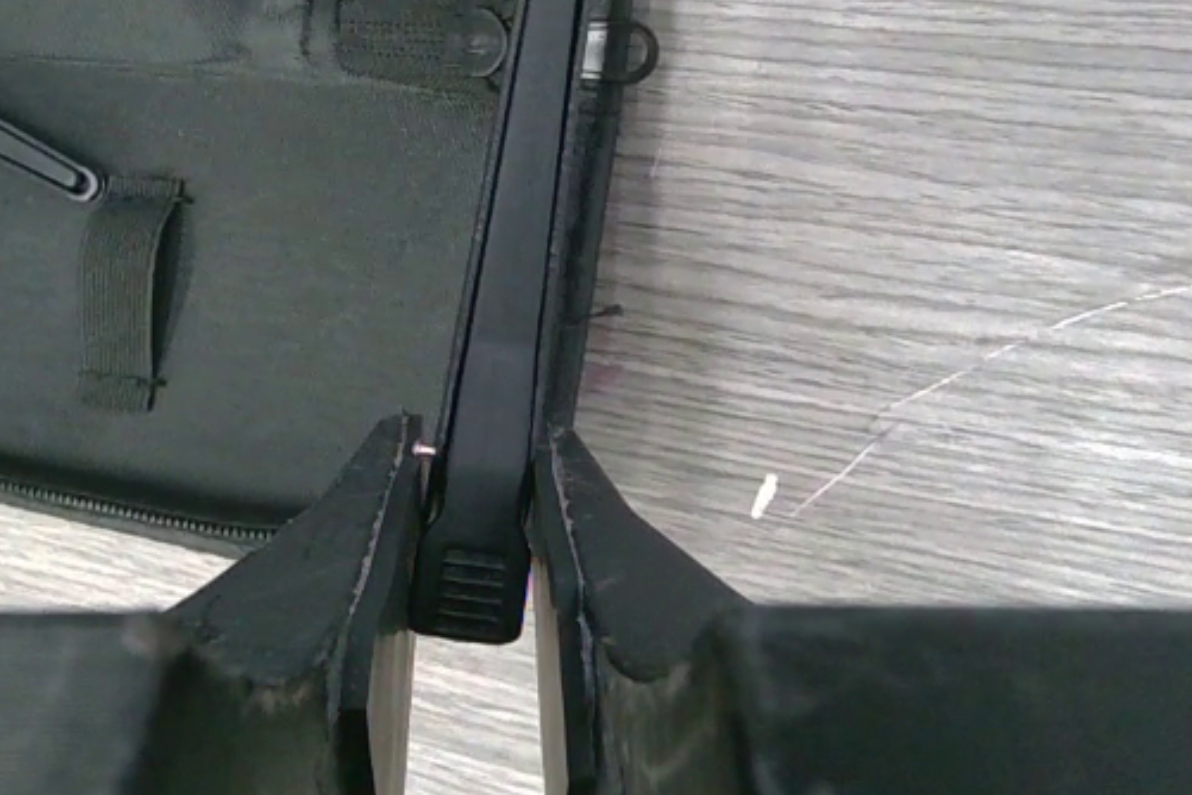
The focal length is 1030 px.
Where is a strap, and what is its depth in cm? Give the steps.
Position in the image: (124, 286)
Endpoints: (110, 407), (137, 180)
Span in the image = √((137 − 110)² + (407 − 180)²) = 229 px
Real span ≈ 4.6 cm
Depth = focal length × real span ÷ span in the image = 1030 × 4.6 ÷ 229 = 20.7 cm
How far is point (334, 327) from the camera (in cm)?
18.9
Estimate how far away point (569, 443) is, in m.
0.130
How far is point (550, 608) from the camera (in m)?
0.098
